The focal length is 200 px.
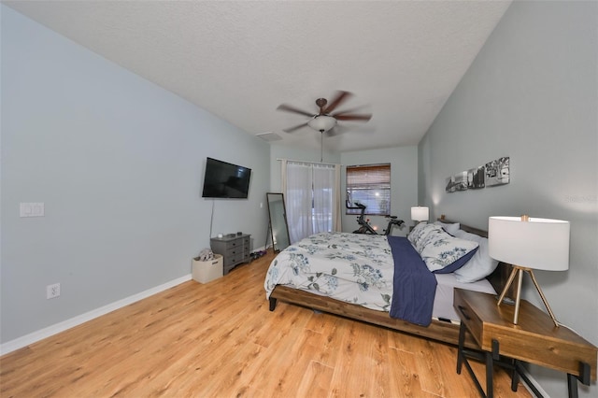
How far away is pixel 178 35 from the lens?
1.78 metres

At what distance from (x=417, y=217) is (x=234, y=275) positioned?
129 inches

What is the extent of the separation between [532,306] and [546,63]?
4.89 feet

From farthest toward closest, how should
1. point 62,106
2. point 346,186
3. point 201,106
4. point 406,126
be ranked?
point 346,186
point 406,126
point 201,106
point 62,106

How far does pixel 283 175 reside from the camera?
4.91m

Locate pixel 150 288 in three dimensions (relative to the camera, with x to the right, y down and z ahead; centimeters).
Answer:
(-190, 114, 255)

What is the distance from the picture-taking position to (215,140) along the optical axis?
3.43 m

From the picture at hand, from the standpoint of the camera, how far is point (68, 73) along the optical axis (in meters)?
1.88

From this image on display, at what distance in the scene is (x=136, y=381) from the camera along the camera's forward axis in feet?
4.45

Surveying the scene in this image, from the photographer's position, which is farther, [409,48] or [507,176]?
[409,48]

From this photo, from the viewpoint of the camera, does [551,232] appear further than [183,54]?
No

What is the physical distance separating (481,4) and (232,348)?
328cm

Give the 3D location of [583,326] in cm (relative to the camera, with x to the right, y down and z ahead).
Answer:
(142, 63, 99)

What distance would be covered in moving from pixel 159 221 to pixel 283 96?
2.38 metres

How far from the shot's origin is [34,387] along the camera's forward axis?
1308 millimetres

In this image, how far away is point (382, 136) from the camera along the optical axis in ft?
14.0

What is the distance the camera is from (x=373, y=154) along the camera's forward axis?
535 cm

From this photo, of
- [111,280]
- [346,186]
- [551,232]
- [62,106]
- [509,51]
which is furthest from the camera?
[346,186]

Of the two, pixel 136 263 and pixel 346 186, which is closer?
pixel 136 263

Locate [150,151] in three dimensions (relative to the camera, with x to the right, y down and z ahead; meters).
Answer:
(-1.88, -0.60, 2.53)

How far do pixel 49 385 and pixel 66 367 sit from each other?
0.48 feet

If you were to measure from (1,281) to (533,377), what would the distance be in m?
3.90

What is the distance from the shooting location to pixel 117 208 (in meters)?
2.23
